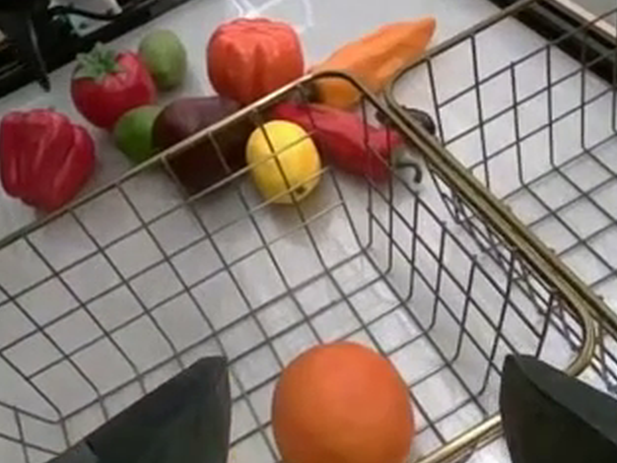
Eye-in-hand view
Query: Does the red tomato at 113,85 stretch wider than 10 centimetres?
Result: No
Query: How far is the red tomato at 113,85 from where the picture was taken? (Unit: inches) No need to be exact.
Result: 21 inches
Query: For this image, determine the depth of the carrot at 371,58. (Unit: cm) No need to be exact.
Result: 51 centimetres
